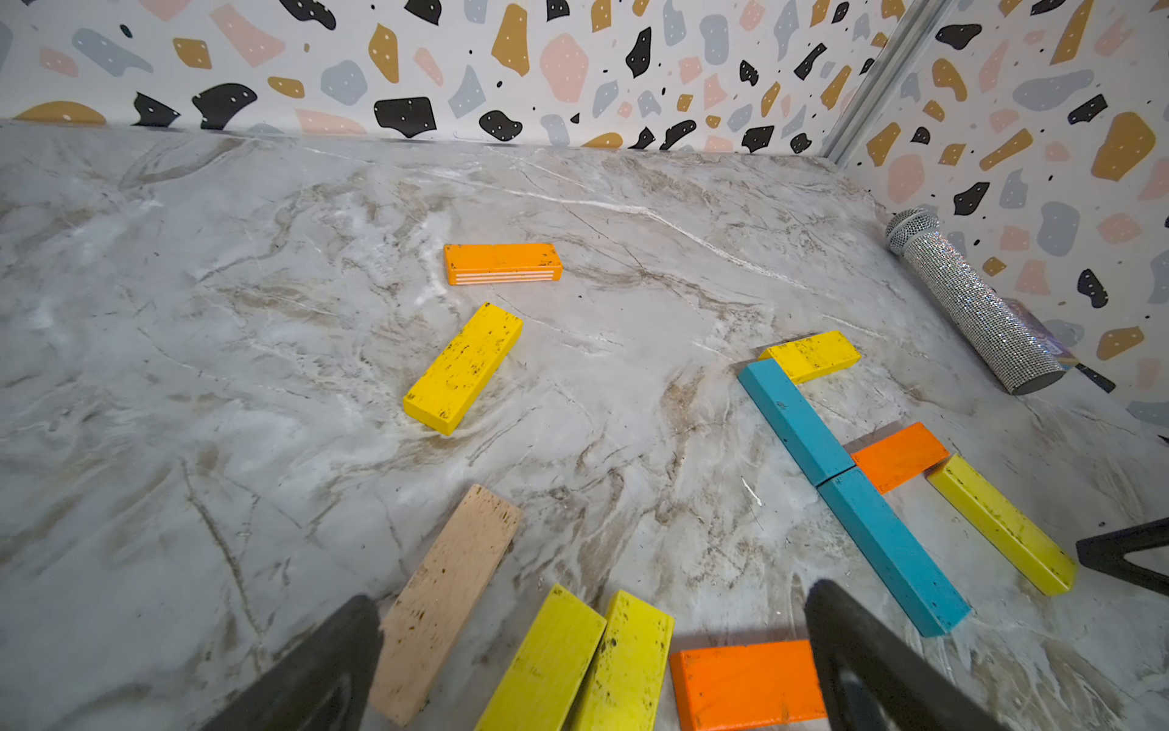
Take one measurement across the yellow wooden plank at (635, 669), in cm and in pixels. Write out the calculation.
Physical size: about 3.2 cm
Endpoints: (592, 659), (664, 676)
Size in the image = sqrt((664 - 592)^2 + (676 - 659)^2) = 74 px
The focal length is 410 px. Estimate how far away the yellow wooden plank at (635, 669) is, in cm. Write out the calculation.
Depth = focal length * physical size / size in the image = 410 * 3.2 / 74 = 17.7 cm
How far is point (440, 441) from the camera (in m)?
0.23
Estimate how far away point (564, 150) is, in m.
0.45
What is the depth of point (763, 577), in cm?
22.9
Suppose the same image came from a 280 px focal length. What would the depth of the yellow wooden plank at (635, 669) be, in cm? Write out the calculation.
Depth = focal length * physical size / size in the image = 280 * 3.2 / 74 = 12.1 cm
